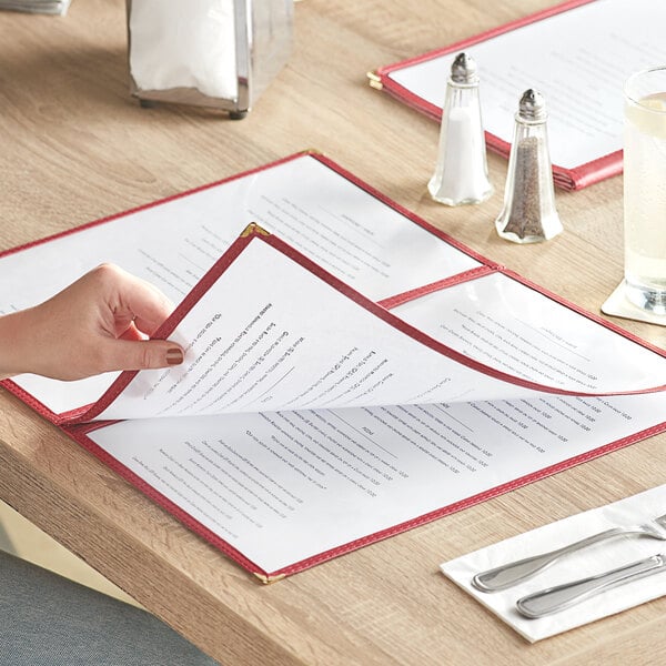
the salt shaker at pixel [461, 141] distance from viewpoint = 4.6 feet
